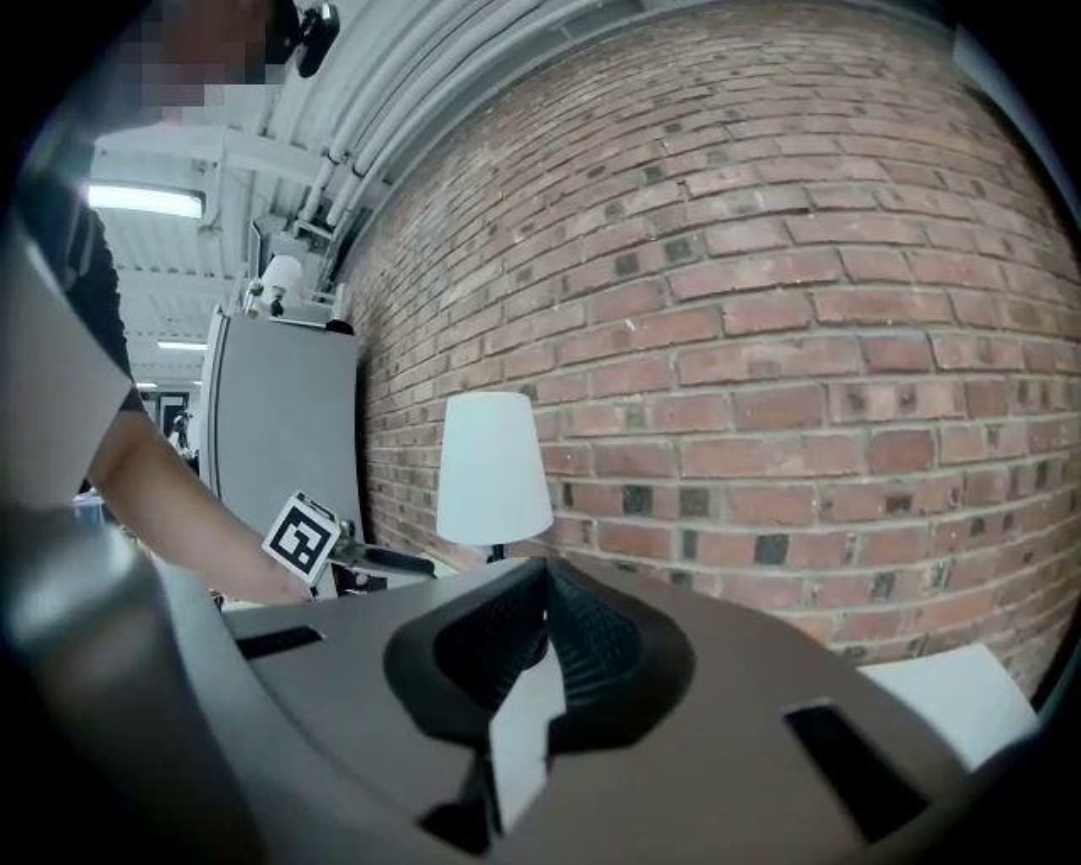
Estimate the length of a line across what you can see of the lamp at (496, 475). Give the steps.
Real size ≈ 13.2 cm
Endpoints: (440, 475), (543, 475)
Size in the image = 543 − 440 = 103 px
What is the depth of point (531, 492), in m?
0.301
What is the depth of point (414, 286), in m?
0.727
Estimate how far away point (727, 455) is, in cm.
27.5
